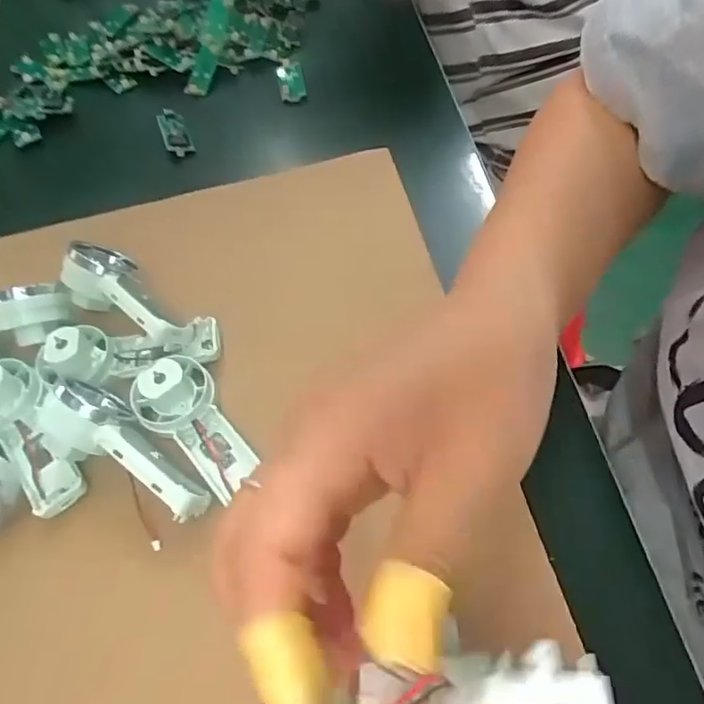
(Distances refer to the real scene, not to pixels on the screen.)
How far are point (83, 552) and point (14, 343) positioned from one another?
4.69 inches

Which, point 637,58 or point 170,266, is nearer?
point 637,58

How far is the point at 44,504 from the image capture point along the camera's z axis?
0.876 ft

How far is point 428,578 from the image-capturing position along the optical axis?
137 mm

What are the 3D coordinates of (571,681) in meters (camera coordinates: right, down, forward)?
(0.042, 0.062, 0.110)

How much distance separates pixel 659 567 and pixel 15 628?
297mm

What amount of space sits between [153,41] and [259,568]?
48.2 centimetres

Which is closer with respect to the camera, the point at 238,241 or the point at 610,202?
the point at 610,202

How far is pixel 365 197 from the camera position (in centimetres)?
37.3

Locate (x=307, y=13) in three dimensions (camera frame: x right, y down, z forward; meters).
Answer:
(-0.038, -0.293, 0.504)

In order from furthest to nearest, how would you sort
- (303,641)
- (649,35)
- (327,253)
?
1. (327,253)
2. (649,35)
3. (303,641)

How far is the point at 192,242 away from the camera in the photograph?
1.255 ft

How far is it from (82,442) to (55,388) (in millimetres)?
28

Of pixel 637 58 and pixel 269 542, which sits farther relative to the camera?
pixel 637 58

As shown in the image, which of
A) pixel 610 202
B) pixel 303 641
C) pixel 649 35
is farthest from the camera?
pixel 610 202

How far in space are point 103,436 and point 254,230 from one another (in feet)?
0.57

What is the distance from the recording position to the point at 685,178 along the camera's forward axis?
27.0 cm

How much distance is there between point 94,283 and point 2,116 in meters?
0.25

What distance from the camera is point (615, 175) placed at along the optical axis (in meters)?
0.27

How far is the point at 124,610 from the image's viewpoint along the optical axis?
10.18 inches

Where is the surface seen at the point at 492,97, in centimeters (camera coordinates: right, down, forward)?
(15.0, -27.2, 62.2)

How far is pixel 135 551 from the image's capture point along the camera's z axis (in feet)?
0.89

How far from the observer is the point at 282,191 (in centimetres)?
38.2
